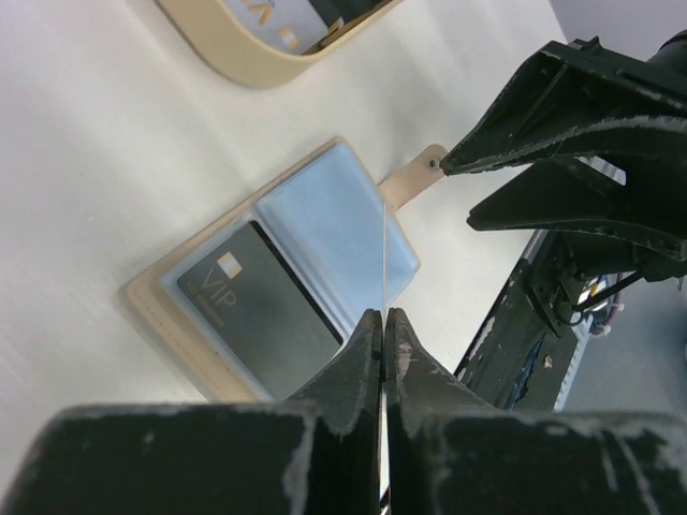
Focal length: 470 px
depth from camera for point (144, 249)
21.5 cm.

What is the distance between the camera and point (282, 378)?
23.6 cm.

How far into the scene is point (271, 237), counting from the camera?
24.7 cm.

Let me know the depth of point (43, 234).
19.4 cm.

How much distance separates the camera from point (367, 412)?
7.0 cm.

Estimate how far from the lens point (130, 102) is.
22.1 cm.

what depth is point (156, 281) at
21.2 cm.

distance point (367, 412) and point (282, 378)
17.4 cm.

